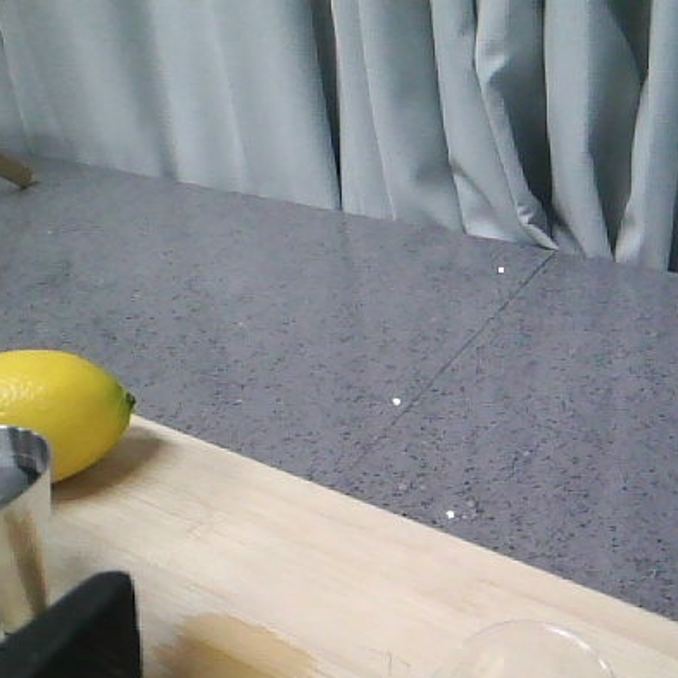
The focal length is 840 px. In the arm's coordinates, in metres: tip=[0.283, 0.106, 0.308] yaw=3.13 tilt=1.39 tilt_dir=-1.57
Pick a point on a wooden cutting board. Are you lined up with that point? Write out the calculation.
Wooden cutting board: pixel (302, 611)
Going straight down, the gripper lands: below the picture
Gap right in the picture ≈ -0.066 m
Gap up in the picture ≈ 0.166 m
Picture right, in the arm's axes = (cos(yaw), sin(yaw)) = (cos(3.13), sin(3.13)) = (-1.000, 0.012)
Picture up, in the arm's axes = (-sin(yaw), cos(yaw)) = (-0.012, -1.000)
Move = gap right × picture right + gap up × picture up = -0.066 × (-1.000, 0.012) + 0.166 × (-0.012, -1.000) = (0.064, -0.167) m
Goal = tip + move = (0.283, 0.106) + (0.064, -0.167) = (0.347, -0.061) m
Length of the move = √(0.064² + (-0.167)²) = 0.179 m
Lined up (within 0.02 m)? 0.179 ≥ 0.02, so no
